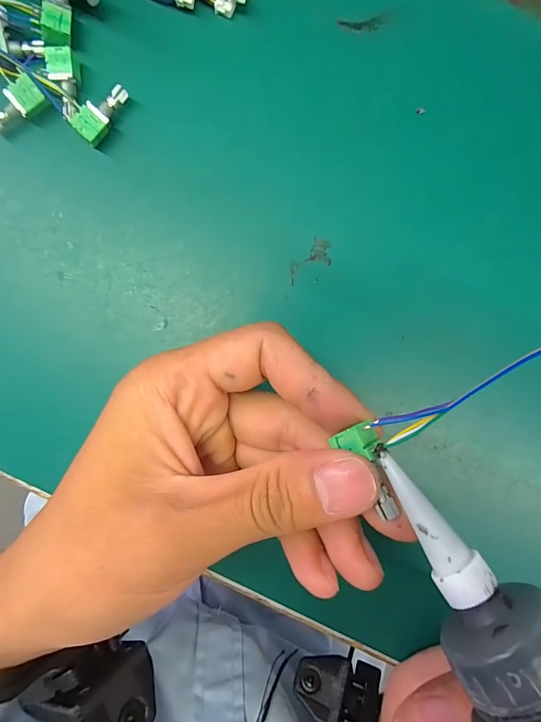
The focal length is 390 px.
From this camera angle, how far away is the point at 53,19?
0.169 m

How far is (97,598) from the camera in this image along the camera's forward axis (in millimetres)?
111

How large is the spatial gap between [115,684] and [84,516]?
0.292 ft

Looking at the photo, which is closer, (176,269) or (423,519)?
(423,519)

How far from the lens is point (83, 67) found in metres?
0.181

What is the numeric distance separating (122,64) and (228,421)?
17.5cm

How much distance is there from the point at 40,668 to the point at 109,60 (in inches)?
10.31

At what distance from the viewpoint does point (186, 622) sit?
25.8 cm

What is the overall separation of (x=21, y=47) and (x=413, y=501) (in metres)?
0.242

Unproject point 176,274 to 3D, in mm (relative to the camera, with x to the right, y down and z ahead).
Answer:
(-45, -41, 186)

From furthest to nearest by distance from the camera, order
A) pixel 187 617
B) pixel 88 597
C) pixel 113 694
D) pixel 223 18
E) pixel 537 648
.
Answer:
pixel 187 617 > pixel 223 18 > pixel 113 694 > pixel 88 597 > pixel 537 648

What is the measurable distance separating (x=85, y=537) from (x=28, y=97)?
0.601 feet

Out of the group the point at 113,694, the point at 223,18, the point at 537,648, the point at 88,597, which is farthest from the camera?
the point at 223,18

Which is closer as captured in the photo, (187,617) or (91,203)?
(91,203)

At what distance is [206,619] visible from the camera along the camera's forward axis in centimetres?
26.3

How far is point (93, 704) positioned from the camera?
5.88 inches

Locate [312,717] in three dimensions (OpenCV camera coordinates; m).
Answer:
(0.022, 0.189, 0.207)

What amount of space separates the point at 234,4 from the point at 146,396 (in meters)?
0.182

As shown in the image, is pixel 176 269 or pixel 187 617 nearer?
pixel 176 269

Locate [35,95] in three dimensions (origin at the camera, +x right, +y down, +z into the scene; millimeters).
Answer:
(-103, -116, 171)

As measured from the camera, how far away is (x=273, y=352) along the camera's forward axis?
131 mm

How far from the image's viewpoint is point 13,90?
0.556ft

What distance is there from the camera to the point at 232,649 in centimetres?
24.9
